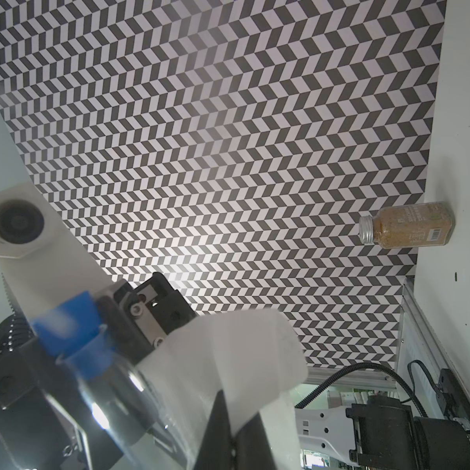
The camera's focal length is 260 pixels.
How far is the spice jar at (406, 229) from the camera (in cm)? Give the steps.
Real size ≈ 6.0 cm
Edges: (405, 205), (408, 247)
Apparent size = √((408 - 405)² + (247 - 205)²) = 42 px
Depth = focal length × real size / apparent size = 260 × 6.0 / 42 = 37.1 cm
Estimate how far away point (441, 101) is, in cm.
37.9
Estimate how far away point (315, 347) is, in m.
0.76
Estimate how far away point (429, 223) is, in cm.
37.2
